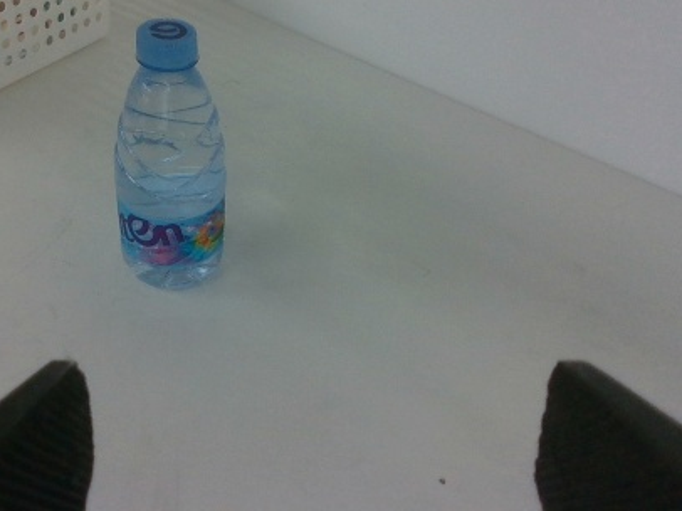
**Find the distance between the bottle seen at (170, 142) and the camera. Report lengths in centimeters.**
39.8 centimeters

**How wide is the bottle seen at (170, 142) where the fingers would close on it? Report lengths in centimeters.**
6.0 centimeters

